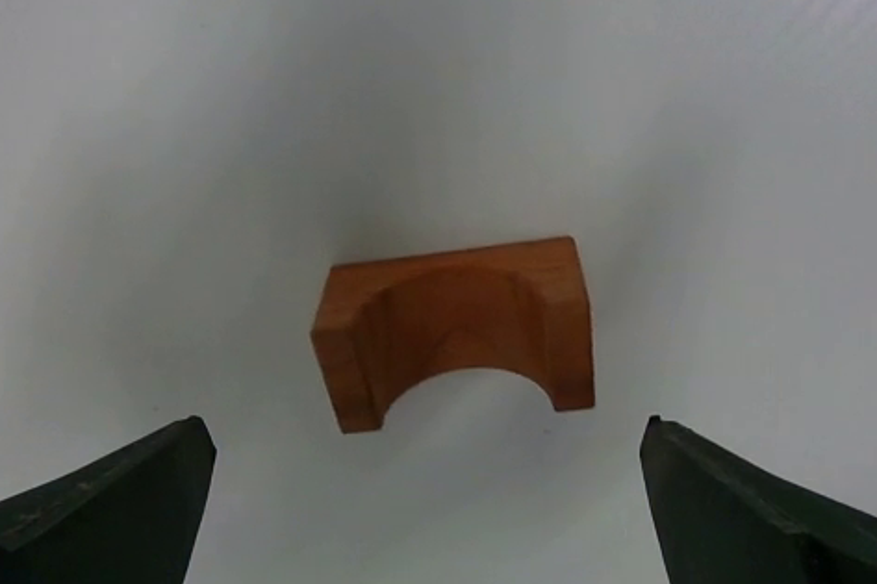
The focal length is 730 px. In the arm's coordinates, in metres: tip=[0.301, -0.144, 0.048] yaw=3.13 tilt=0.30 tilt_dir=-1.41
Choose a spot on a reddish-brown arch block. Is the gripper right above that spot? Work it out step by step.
Reddish-brown arch block: pixel (453, 329)
Spot straight below the gripper: (434, 349)
Error right in the image ≈ 0.004 m
Error up in the image ≈ 0.005 m
Image right, in the arm's axes = (cos(yaw), sin(yaw)) = (cos(3.13), sin(3.13)) = (-1.000, 0.012)
Image up, in the arm's axes = (-sin(yaw), cos(yaw)) = (-0.012, -1.000)
Move = error right · image right + error up · image up = 0.004 · (-1.000, 0.012) + 0.005 · (-0.012, -1.000) = (-0.004, -0.005) m
Goal = tip + move = (0.301, -0.144) + (-0.004, -0.005) = (0.297, -0.149) m
Length of the move = √((-0.004)² + (-0.005)²) = 0.006 m
Lined up (within 0.02 m)? 0.006 < 0.02, so yes
